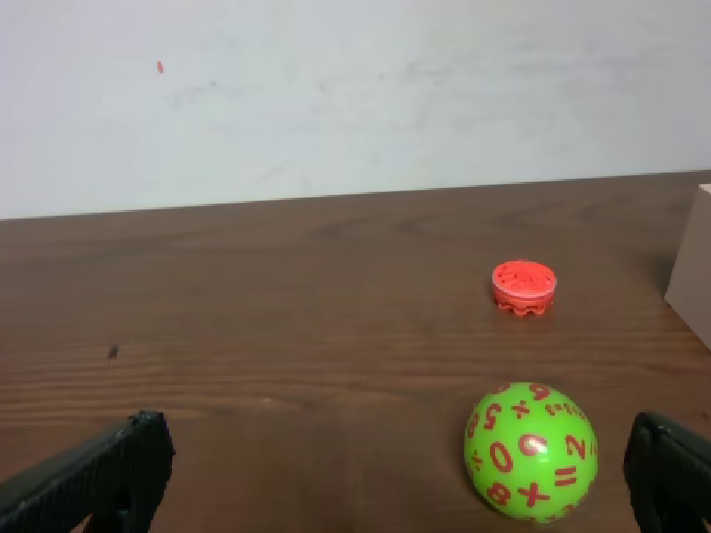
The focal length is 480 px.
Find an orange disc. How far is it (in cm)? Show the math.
Location: (523, 279)
Endpoints: (493, 287), (554, 287)
Span in the image = 554 - 493 = 61 px
Actual span ≈ 4.8 cm
Depth = focal length * actual span / span in the image = 480 * 4.8 / 61 = 37.8 cm
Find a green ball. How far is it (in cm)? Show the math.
Location: (529, 450)
Endpoints: (464, 452), (597, 452)
Span in the image = 597 - 464 = 133 px
Actual span ≈ 6.1 cm
Depth = focal length * actual span / span in the image = 480 * 6.1 / 133 = 22.0 cm
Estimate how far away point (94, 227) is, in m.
0.566
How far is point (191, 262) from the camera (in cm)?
48.4
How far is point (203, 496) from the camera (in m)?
0.266
